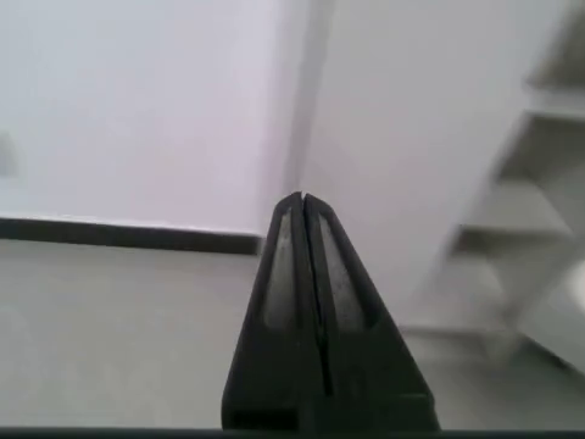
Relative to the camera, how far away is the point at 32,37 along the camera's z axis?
55.3cm

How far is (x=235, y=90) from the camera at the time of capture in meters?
0.625

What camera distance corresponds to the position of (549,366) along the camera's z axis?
2.700ft

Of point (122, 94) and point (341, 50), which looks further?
point (122, 94)

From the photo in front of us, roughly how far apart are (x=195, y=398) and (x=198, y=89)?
1.699 ft

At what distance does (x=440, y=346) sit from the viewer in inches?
31.80

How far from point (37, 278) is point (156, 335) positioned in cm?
27.7

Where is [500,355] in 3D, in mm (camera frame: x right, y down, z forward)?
(423, 278, 826)

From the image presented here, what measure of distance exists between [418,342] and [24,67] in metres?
0.842

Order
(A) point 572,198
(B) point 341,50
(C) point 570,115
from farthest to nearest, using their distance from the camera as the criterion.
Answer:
(A) point 572,198 → (C) point 570,115 → (B) point 341,50

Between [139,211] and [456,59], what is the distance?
634mm

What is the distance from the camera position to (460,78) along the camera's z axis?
37.0 centimetres

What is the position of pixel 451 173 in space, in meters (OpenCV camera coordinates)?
(0.174, -0.051, 0.448)

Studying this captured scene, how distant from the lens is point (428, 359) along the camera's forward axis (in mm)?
795

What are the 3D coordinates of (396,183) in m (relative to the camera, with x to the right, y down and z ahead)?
(0.116, -0.040, 0.453)

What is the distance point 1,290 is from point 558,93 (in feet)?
3.201

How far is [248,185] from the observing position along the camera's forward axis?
753 mm

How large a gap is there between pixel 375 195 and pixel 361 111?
11.4 centimetres

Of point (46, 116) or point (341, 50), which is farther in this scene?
point (46, 116)

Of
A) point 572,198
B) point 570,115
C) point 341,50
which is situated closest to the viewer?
point 341,50

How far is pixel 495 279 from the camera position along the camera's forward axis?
2.511 ft

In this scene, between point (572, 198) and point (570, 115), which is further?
point (572, 198)

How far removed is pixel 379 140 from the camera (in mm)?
410
